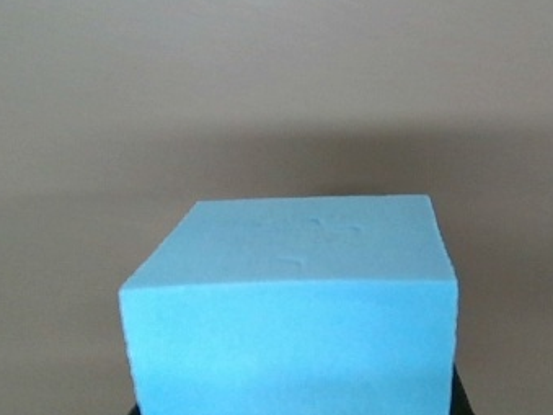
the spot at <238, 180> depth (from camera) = 0.271 m.
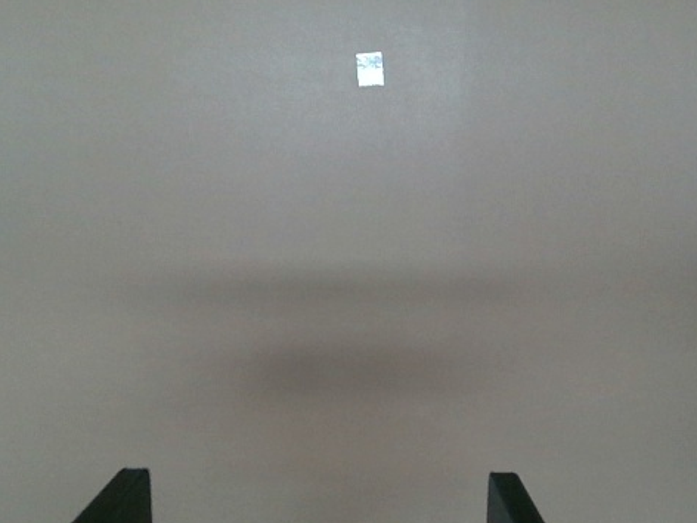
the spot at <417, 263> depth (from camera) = 0.571 m.
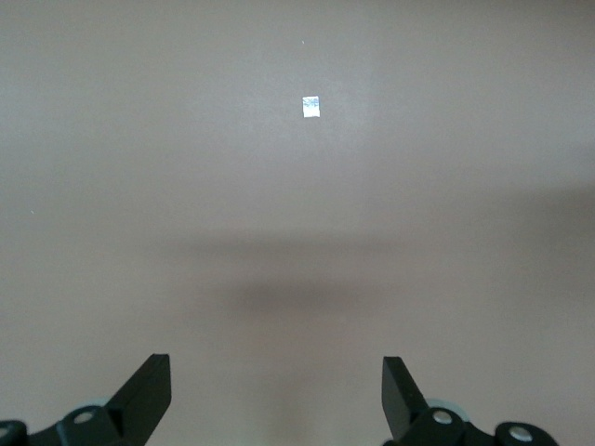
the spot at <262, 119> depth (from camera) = 0.551 m.
